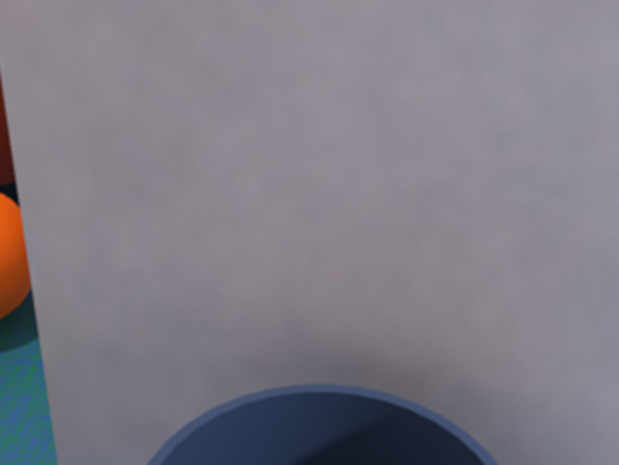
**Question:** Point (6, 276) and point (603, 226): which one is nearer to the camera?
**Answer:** point (603, 226)

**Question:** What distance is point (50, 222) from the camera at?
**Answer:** 33.9cm

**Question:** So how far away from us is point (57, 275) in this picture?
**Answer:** 35.0cm

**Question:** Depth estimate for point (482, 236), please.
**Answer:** 28.1cm

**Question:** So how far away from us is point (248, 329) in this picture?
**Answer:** 33.0cm

